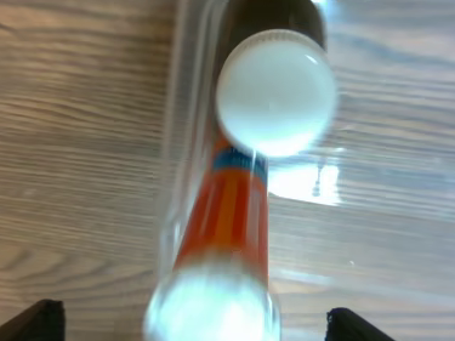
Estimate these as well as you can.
Query: With the gripper opened to 10 mm, will the white cap located at <277, 91> fit between the fingers?
Result: No.
Query: Please give distance of the white cap located at <277, 91> from the container located at <425, 205>. [millimeters]
Result: Just about 179 mm.
Query: What's the camera depth reading for the orange Redoxon tube in millimeters?
Result: Somewhere near 108 mm.
